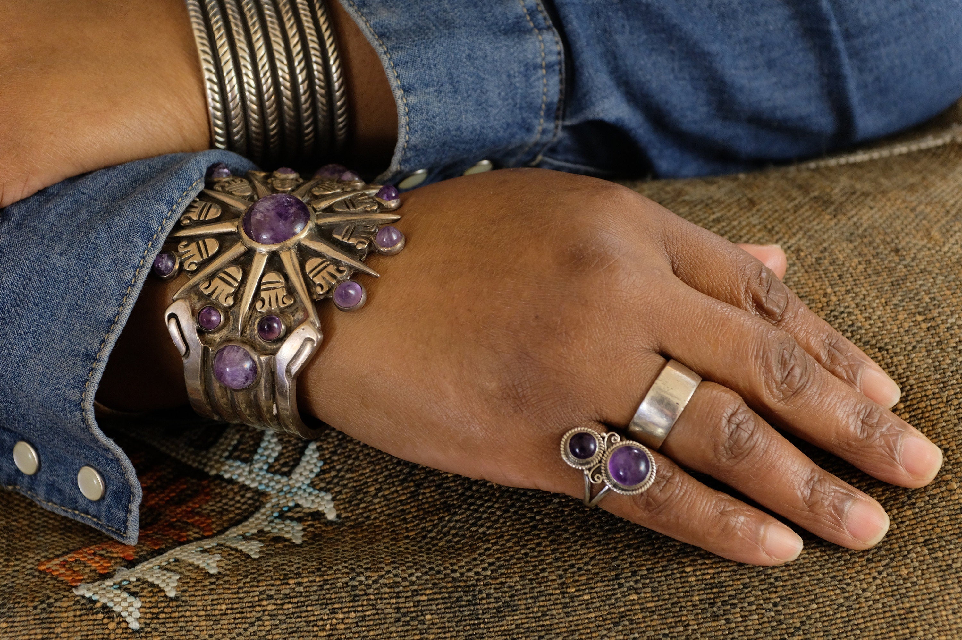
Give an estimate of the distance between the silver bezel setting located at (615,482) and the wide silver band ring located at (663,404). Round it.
approximately 2 centimetres
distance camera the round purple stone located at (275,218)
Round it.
approximately 28 centimetres
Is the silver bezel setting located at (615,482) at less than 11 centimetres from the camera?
no
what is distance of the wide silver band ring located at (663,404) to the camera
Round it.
approximately 26 centimetres
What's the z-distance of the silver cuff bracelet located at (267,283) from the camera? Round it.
approximately 27 centimetres
